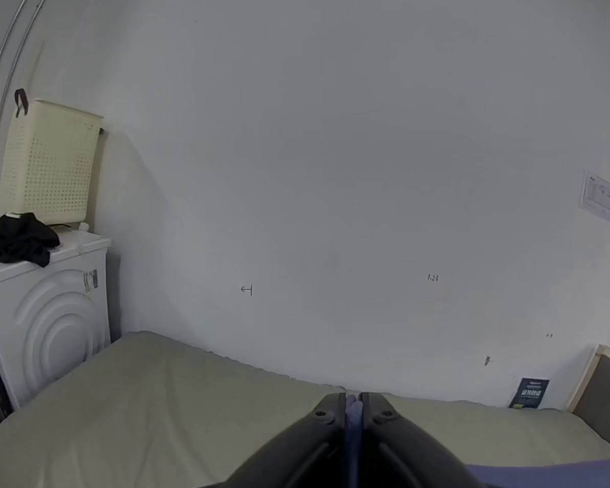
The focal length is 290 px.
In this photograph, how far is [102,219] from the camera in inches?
45.86

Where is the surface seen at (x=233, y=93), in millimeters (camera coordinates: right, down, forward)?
(-280, -561, 992)

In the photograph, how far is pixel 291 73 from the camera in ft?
3.110

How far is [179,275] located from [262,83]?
2.609ft

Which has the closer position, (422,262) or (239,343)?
(422,262)

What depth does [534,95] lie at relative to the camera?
78.6cm

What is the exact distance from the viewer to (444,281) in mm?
940

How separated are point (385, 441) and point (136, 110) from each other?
1417mm

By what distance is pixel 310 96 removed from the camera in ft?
3.107

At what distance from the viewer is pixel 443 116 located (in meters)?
0.874

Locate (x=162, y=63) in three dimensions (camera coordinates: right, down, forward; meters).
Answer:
(-0.638, -0.774, 1.027)

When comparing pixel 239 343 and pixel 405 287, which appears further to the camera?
pixel 239 343

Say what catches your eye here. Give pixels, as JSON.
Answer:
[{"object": "cream perforated basket", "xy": [45, 163]}]

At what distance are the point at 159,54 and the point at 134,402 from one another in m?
1.318

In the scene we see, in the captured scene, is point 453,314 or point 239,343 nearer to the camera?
point 453,314

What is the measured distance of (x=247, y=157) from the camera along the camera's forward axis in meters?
1.012

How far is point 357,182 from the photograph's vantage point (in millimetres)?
956

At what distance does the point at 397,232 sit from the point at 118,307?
127.5cm
